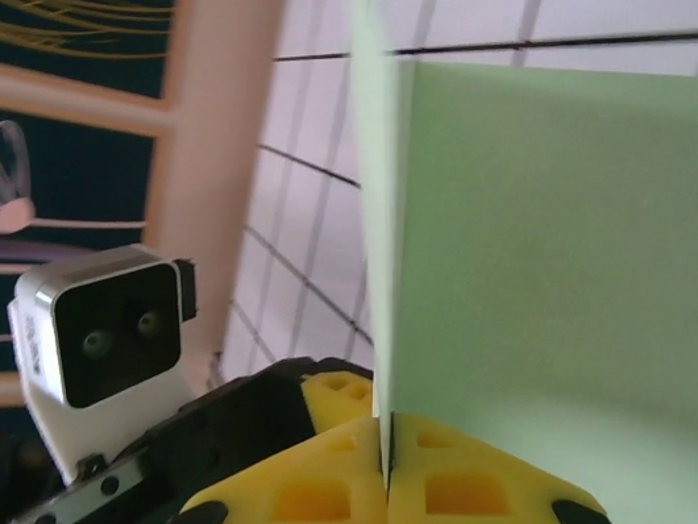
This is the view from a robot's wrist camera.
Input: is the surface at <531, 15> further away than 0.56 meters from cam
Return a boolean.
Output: False
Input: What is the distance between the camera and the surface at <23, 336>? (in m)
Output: Approximately 0.167 meters.
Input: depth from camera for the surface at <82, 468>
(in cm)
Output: Approximately 17.7 centimeters.
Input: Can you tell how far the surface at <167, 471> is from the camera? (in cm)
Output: Approximately 18.4 centimeters.
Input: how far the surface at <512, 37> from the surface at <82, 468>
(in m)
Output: Approximately 0.271 meters.
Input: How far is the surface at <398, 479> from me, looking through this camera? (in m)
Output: Approximately 0.068 meters.
